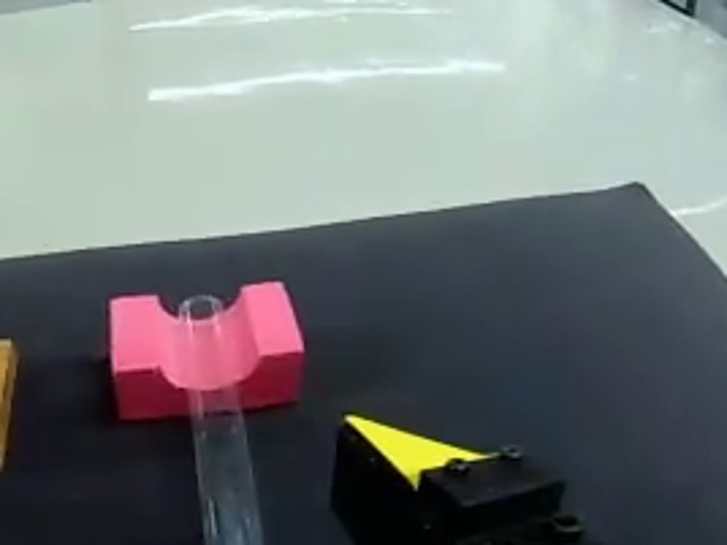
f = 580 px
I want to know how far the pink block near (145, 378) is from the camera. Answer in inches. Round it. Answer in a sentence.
From where the picture was taken, the pink block near (145, 378) is about 8 inches away.
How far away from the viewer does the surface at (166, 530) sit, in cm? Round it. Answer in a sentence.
From the viewpoint of this photo, the surface at (166, 530) is 20 centimeters away.
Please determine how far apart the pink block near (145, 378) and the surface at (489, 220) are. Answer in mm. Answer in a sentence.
The pink block near (145, 378) and the surface at (489, 220) sit about 259 millimeters from each other.
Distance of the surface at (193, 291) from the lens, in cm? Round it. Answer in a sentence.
Looking through the camera, the surface at (193, 291) is about 30 centimeters away.
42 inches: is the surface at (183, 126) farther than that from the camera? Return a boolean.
True
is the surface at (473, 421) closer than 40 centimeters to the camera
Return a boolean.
True
